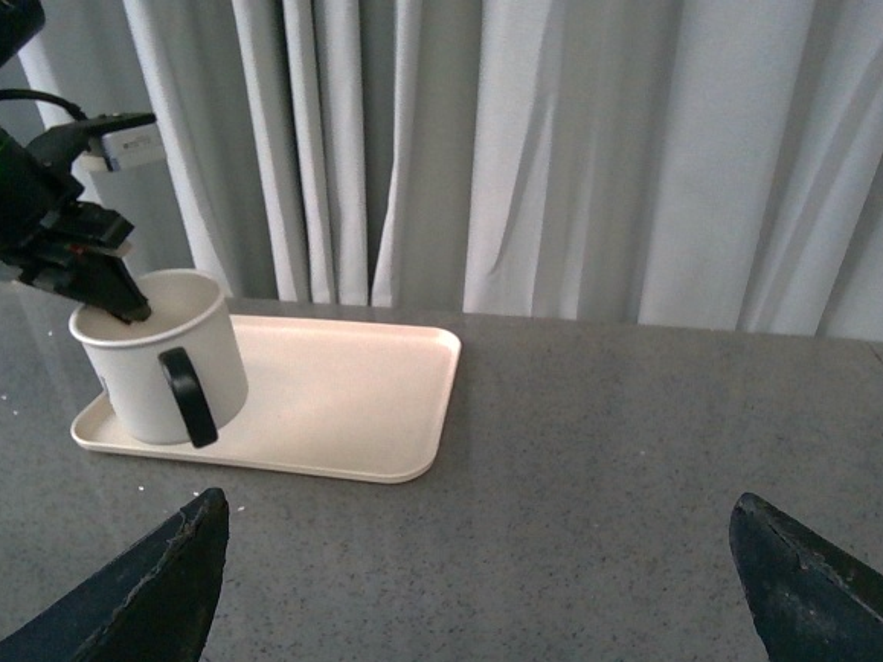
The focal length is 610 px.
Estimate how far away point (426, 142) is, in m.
0.593
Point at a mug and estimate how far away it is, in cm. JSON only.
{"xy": [171, 369], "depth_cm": 39.8}
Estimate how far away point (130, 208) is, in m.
0.705
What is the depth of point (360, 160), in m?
0.610
